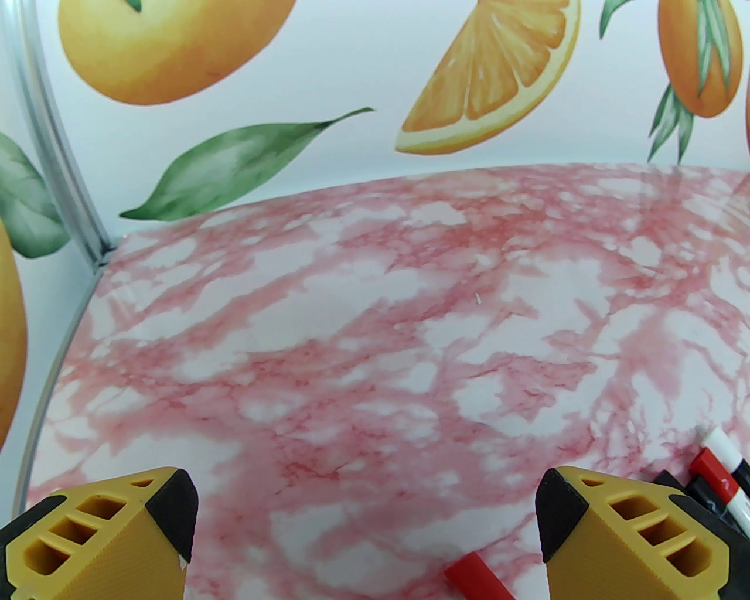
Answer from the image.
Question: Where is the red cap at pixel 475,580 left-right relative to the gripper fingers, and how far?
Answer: right: 4.9 centimeters

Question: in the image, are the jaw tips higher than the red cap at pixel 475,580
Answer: yes

